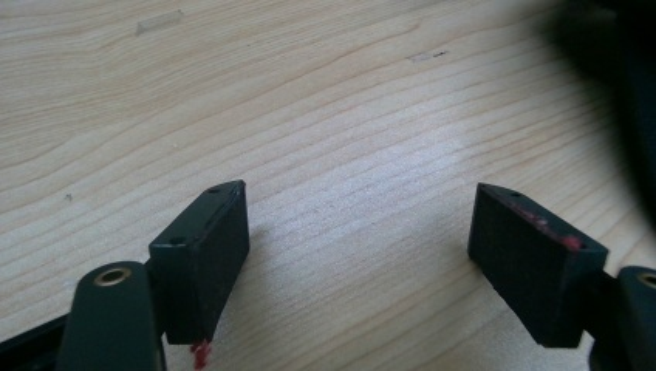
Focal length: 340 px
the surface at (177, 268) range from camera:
0.07 m
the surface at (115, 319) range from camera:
0.05 m
